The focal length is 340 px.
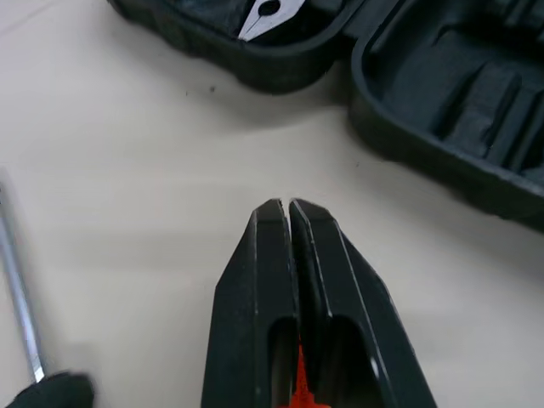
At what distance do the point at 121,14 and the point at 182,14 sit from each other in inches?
2.37

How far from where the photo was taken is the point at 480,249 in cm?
11.4

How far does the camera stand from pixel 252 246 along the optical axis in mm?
68

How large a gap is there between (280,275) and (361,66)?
0.313 ft

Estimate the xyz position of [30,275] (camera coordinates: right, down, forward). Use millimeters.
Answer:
(-102, 31, 138)

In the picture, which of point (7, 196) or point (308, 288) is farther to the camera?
point (7, 196)

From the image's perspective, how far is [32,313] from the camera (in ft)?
0.430

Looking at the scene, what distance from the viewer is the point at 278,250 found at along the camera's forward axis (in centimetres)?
6.6

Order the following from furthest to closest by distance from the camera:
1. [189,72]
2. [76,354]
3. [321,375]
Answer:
[189,72], [76,354], [321,375]

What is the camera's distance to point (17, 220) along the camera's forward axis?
0.152m

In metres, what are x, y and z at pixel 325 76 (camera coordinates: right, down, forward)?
(0.023, -0.057, 0.150)

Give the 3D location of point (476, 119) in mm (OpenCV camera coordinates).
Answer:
(75, -31, 122)

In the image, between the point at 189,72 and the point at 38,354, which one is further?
the point at 189,72

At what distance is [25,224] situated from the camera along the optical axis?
0.492 feet

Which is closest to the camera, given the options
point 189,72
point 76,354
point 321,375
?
point 321,375

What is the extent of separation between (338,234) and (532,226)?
9.1cm

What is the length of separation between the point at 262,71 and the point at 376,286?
0.373ft

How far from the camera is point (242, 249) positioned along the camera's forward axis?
0.069 metres

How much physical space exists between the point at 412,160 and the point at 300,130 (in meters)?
0.046

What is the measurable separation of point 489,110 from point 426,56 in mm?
38

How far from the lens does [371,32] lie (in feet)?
0.426

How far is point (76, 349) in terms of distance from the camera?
0.122 m

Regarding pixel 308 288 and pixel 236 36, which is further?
pixel 236 36
